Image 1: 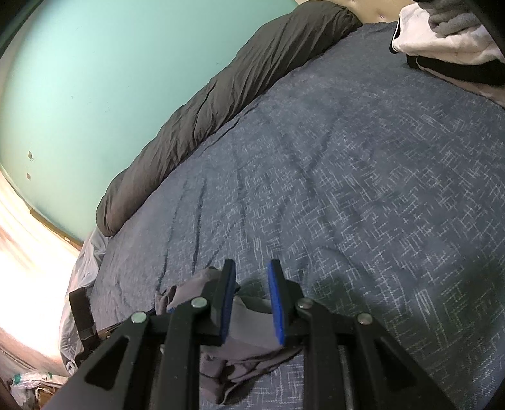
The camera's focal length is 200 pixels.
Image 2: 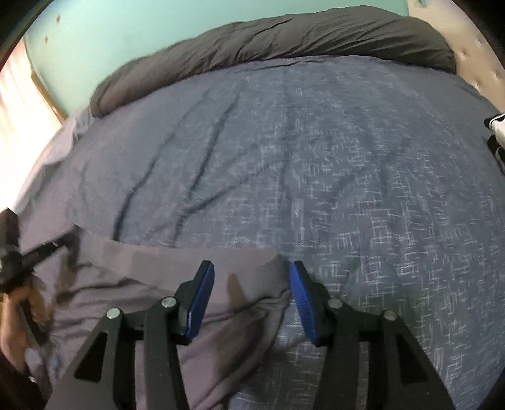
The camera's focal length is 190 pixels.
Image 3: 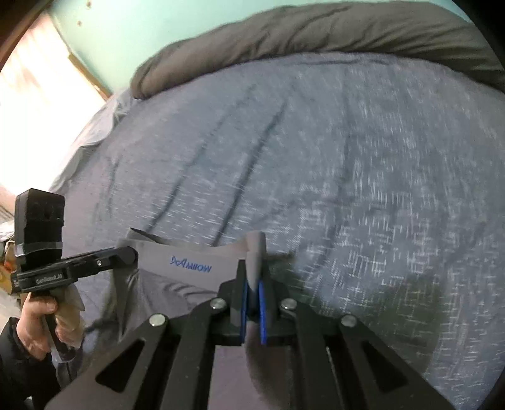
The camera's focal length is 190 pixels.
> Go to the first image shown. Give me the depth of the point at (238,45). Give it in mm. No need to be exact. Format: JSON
{"estimate_mm": 791}
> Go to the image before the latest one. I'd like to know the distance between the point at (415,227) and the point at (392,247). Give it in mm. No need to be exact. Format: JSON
{"estimate_mm": 36}
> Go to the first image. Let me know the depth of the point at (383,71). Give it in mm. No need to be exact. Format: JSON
{"estimate_mm": 261}
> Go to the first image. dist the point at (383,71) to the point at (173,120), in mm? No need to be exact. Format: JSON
{"estimate_mm": 844}
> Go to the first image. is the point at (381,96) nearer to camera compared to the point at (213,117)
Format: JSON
{"estimate": true}
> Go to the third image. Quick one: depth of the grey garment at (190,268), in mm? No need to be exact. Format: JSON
{"estimate_mm": 148}
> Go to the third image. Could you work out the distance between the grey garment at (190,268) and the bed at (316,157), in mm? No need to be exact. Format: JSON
{"estimate_mm": 165}
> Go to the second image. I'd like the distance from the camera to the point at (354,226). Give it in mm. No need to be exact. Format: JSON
{"estimate_mm": 149}
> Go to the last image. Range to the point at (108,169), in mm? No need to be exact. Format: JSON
{"estimate_mm": 459}
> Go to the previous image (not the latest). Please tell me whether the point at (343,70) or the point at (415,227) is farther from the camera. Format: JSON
{"estimate": "point at (343,70)"}
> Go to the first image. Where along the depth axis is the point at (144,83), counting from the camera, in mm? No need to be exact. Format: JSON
{"estimate_mm": 847}
